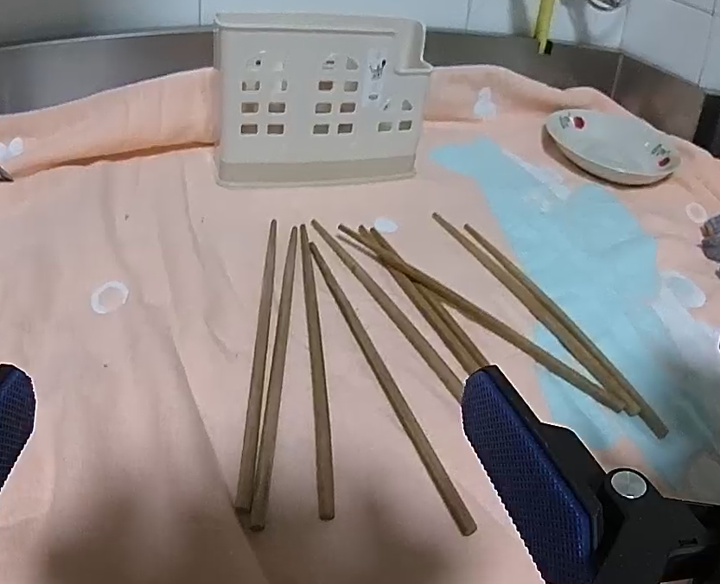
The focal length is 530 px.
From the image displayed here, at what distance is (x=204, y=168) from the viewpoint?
0.460m

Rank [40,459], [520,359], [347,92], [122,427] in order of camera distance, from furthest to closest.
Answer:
[347,92] → [520,359] → [122,427] → [40,459]

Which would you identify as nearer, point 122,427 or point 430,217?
point 122,427

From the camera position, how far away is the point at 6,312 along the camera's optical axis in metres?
0.278

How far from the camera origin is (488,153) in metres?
0.584

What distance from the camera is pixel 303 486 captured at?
23.7 centimetres

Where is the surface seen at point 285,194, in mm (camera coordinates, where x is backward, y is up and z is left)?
(-443, 82, 62)

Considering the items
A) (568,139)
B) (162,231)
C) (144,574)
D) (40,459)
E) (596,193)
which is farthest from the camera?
(568,139)

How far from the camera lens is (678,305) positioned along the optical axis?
0.396 meters

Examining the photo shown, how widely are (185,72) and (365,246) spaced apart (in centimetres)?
25.4

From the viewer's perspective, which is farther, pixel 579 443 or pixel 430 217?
pixel 430 217

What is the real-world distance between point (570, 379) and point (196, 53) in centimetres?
43.2

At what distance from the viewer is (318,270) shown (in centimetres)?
37.0

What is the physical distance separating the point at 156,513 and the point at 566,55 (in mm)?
725

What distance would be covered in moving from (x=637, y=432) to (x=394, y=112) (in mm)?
328

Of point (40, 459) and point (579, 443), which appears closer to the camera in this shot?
point (579, 443)

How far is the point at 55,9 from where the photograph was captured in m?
0.394

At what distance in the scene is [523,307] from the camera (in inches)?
14.53

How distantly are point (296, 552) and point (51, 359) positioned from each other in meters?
0.170

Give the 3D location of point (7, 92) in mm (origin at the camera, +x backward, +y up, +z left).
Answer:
(-398, 186, 330)

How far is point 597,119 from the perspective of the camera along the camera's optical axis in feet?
2.165

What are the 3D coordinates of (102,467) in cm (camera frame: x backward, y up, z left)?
(-21.8, -8.6, 11.5)
